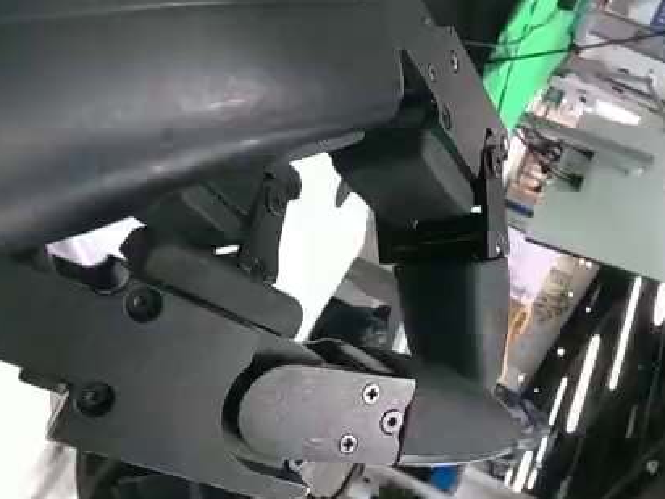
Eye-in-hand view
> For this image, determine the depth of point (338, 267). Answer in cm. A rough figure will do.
84 cm
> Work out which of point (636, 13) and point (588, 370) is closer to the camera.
Point (588, 370)
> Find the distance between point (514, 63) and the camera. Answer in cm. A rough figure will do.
87 cm
